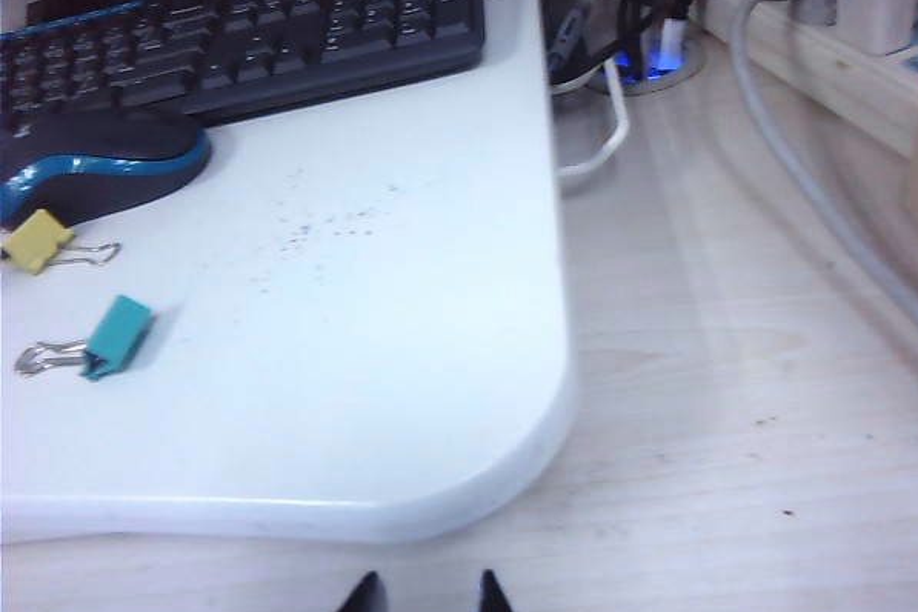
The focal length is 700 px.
What's the left-right separation from the fingertips to the mouse @ (97, 162)?
(A) left: 17 centimetres
(B) right: 17 centimetres
A

Say whether the white board @ (385, 403) is left of the gripper.
(A) No
(B) Yes
B

